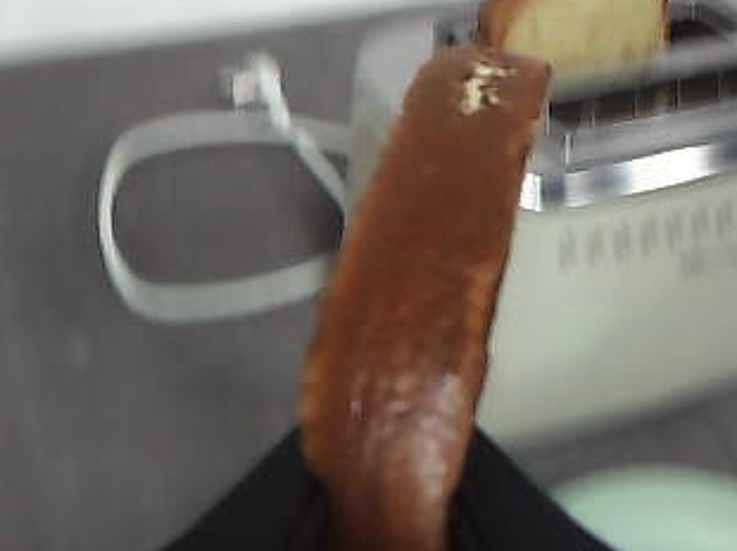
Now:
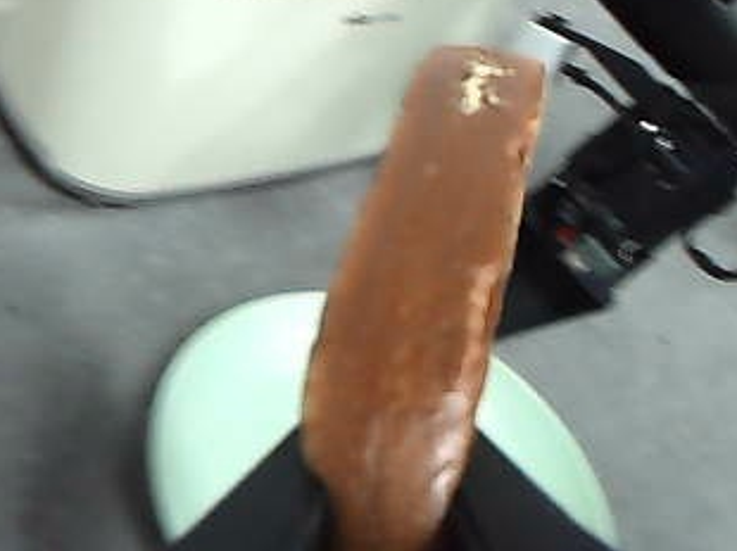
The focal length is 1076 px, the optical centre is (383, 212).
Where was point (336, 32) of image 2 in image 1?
[671, 277]
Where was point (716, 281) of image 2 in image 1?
out of view
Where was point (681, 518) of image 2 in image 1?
out of view
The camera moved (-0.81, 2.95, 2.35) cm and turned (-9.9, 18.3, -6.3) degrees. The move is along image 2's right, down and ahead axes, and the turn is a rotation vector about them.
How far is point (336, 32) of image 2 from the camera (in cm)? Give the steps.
Same point in image 1: (671, 277)
Lens distortion: small
With the camera's turn undone = (671, 277) rotated by (9.9, -18.3, 6.3) degrees = (322, 102)
Disparity in y = 102 - 32 = 70 px
Pixels from centre = 102 - 212 = -110 px
Depth = (focal length * move down - pixels from centre * move ahead) / disparity = (1076 * 2.95 - (-110) * 2.35) / 70 = (3174.2 - (-258.5)) / 70 = 3432.7 / 70 = 49.0 cm
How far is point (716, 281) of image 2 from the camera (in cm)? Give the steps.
Same point in image 1: out of view, so can't triangulate
Depth by eye: about 65.6 cm
